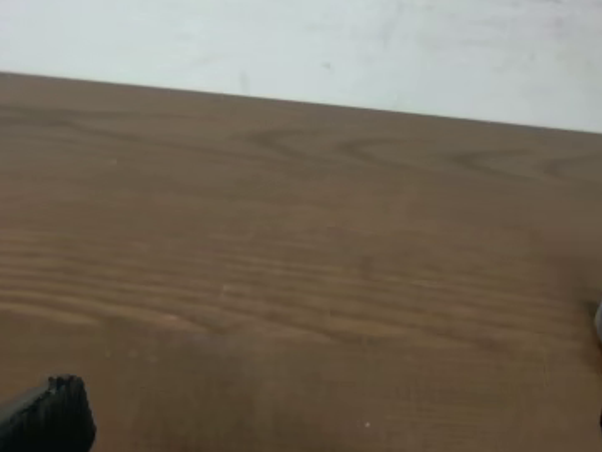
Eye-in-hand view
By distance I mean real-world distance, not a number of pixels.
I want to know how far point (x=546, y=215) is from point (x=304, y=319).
9.7in
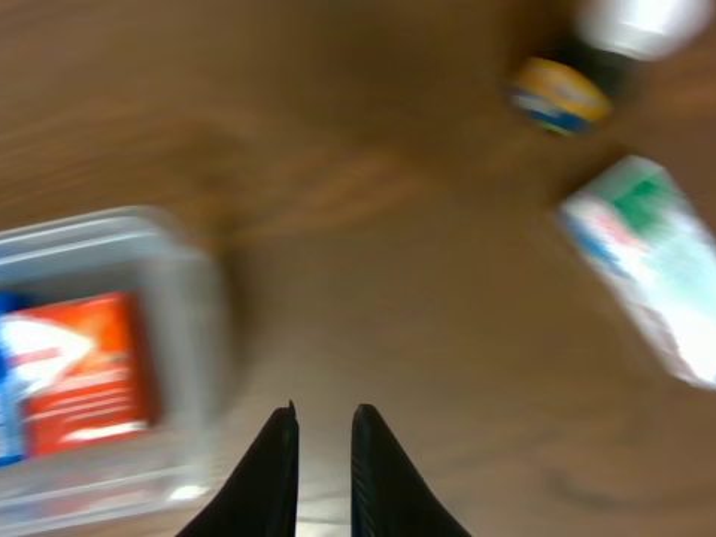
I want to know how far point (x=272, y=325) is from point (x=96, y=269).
4.8in
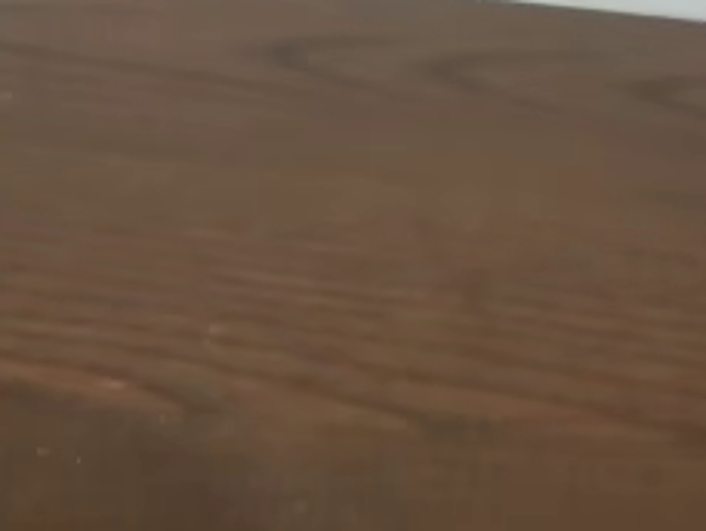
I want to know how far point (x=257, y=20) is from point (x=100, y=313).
9.6in
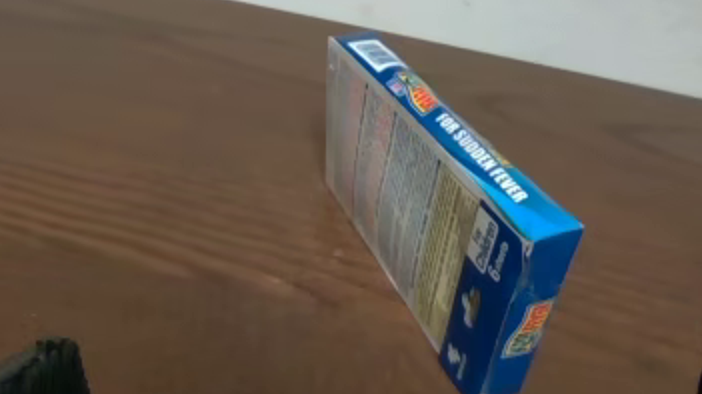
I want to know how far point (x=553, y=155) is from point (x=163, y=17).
13.7in
